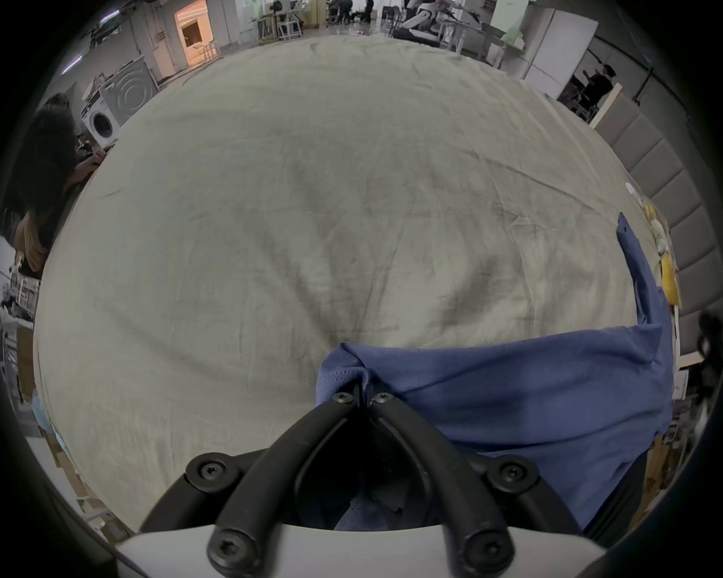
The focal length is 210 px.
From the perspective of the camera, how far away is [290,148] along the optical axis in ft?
0.424

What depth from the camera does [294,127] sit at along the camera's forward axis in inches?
5.45

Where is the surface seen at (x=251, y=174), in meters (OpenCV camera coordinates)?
(-0.076, -0.079, 0.121)

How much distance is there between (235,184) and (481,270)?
0.543 ft

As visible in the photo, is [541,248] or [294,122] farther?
[294,122]

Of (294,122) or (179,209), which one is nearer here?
(179,209)

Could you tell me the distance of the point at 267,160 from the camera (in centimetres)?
12.5

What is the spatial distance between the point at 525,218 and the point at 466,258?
3.02 inches

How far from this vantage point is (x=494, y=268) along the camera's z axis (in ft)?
0.360

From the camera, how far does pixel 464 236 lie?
0.114 metres

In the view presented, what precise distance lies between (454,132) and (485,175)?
0.195 ft

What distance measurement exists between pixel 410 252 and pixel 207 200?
0.459 ft

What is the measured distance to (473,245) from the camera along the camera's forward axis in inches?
4.45

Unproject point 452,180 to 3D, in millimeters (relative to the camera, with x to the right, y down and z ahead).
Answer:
(63, -76, 128)

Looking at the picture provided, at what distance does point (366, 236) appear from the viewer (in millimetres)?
110

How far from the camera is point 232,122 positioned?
144mm

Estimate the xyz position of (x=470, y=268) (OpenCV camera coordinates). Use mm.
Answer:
(60, -12, 108)

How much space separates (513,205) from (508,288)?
0.072 metres

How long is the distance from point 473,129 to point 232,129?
235 mm

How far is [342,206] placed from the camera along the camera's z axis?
11.5cm
